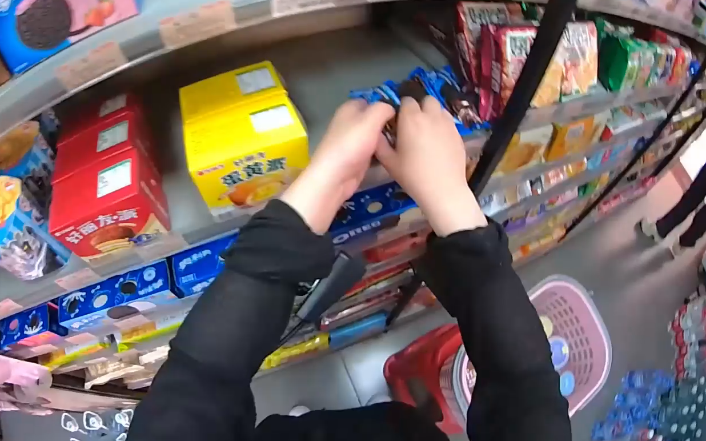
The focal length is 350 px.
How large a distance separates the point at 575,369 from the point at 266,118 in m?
0.951

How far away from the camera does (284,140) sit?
0.293 meters

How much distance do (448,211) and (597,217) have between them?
72.38 inches

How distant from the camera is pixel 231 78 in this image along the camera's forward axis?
33.4 cm

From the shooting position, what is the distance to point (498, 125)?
0.384 metres

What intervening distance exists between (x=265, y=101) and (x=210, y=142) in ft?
0.221

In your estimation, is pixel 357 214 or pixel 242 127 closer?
pixel 242 127

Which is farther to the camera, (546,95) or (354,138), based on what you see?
(546,95)

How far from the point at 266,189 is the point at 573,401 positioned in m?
0.871

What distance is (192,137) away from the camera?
0.292 meters

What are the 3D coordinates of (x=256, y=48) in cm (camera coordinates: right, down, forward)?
(-15.1, -28.5, 51.1)

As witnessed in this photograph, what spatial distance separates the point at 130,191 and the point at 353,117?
8.10 inches

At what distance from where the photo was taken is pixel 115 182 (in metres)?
0.263

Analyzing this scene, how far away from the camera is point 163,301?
425mm

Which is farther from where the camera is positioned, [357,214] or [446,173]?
[357,214]

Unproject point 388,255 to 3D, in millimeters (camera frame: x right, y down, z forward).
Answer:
(67, 64, 653)

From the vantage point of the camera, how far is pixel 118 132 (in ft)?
0.972

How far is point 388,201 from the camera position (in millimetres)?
515

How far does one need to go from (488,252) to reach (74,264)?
43.8cm

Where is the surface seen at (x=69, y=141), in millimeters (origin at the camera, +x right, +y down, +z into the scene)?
(-307, -94, 286)

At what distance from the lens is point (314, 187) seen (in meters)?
0.273
